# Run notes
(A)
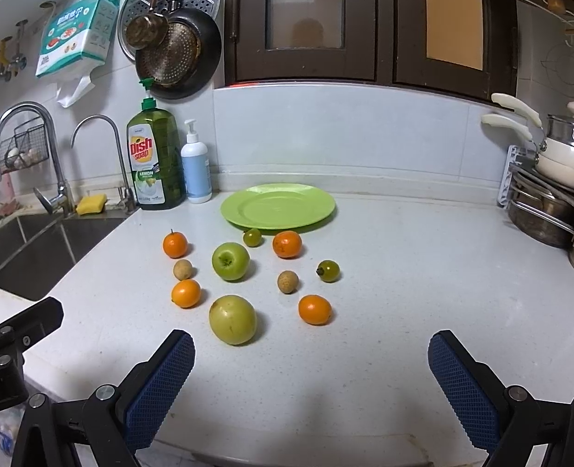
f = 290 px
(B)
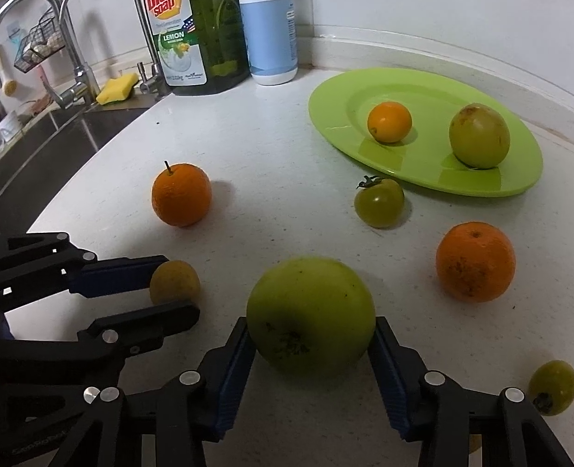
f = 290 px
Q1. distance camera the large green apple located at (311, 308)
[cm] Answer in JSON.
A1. {"estimate_cm": 9.0}

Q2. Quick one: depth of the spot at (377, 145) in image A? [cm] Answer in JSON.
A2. {"estimate_cm": 59.7}

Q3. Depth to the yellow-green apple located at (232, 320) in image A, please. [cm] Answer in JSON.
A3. {"estimate_cm": 25.6}

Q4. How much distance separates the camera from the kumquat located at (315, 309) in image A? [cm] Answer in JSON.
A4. {"estimate_cm": 28.6}

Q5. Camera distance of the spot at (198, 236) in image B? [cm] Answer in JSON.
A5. {"estimate_cm": 17.7}

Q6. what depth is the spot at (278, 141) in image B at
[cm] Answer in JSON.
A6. {"estimate_cm": 23.2}

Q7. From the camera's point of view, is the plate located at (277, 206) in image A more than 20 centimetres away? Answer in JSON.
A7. {"estimate": true}

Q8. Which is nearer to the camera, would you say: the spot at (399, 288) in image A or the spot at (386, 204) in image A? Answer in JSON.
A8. {"estimate": "spot at (399, 288) in image A"}

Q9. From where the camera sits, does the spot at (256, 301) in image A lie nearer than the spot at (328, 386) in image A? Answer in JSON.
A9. {"estimate": false}

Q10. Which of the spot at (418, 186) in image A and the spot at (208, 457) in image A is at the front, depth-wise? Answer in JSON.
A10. {"estimate": "spot at (208, 457) in image A"}

